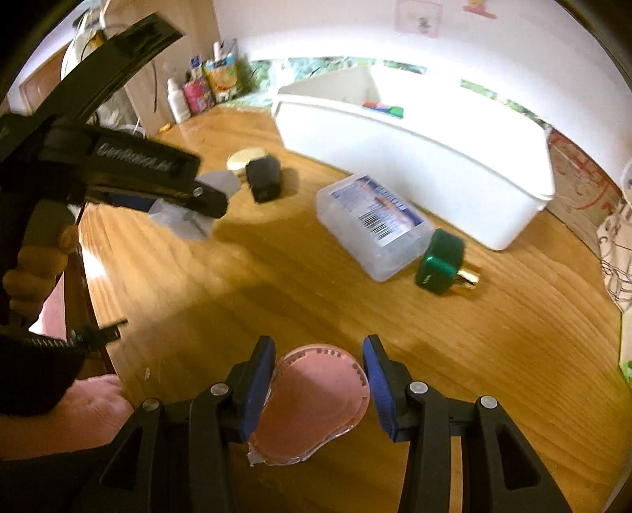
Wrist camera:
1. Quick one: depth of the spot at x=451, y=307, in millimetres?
165 millimetres.
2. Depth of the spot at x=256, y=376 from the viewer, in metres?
0.082 metres.
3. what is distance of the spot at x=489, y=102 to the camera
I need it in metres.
0.219 metres.
